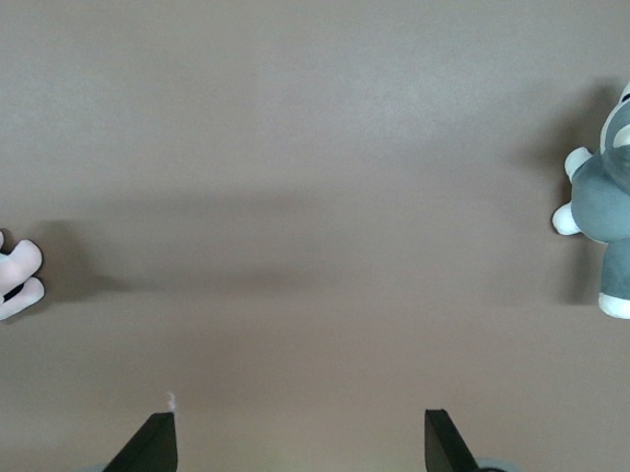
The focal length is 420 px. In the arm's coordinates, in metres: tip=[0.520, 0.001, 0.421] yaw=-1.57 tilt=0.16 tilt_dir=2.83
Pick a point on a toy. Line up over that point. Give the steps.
Toy: pixel (623, 185)
Spot straight below the gripper: (332, 224)
Offset right in the image ≈ 0.311 m
Offset up in the image ≈ 0.062 m
Image right, in the arm's axes = (cos(yaw), sin(yaw)) = (cos(-1.57), sin(-1.57)) = (0.001, -1.000)
Image up, in the arm's axes = (-sin(yaw), cos(yaw)) = (1.000, 0.001)
Move = offset right × image right + offset up × image up = 0.311 × (0.001, -1.000) + 0.062 × (1.000, 0.001) = (0.062, -0.311) m
Target = tip + move = (0.520, 0.001) + (0.062, -0.311) = (0.582, -0.310) m
Distance to move = √(0.062² + (-0.311)²) = 0.317 m
Lined up already (within 0.02 m)? 0.317 ≥ 0.02, so no
